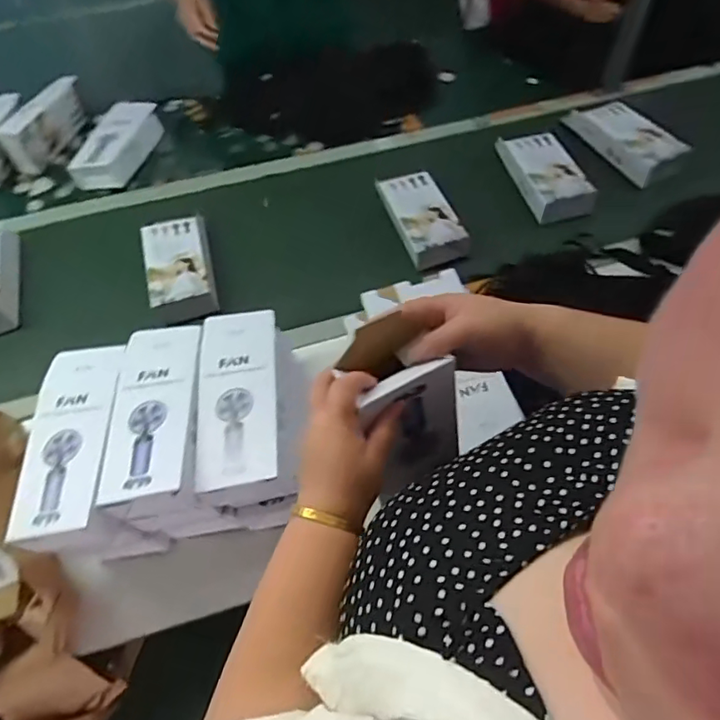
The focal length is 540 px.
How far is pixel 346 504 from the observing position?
1.418 ft

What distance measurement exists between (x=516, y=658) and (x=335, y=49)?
1184 mm

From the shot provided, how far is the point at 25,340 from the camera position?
911 millimetres

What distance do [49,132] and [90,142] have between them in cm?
9.4

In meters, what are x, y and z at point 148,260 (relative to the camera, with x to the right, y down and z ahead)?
(-0.343, -0.161, 0.883)

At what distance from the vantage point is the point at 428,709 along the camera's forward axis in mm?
219

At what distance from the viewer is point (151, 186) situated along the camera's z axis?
1050 mm

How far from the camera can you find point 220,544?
702 millimetres

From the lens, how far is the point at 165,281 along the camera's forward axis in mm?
871

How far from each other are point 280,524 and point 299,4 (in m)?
0.892

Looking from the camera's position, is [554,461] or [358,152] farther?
[358,152]

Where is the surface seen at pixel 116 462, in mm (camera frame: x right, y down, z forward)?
(-268, 113, 598)

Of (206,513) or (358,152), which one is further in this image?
(358,152)

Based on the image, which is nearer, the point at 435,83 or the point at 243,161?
the point at 243,161

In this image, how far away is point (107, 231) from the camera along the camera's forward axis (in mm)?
1061

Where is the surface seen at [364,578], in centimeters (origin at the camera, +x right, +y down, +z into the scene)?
(0.3, 13.4, 33.2)

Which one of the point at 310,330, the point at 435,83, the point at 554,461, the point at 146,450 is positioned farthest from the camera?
the point at 435,83

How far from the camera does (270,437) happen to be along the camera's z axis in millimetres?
613

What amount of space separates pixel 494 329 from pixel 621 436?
166mm

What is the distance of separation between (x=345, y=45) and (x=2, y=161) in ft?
2.305

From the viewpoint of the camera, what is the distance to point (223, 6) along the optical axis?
42.90 inches

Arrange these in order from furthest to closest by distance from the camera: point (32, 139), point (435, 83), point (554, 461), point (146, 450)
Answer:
point (435, 83) > point (32, 139) > point (146, 450) > point (554, 461)

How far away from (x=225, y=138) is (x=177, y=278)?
43.2cm
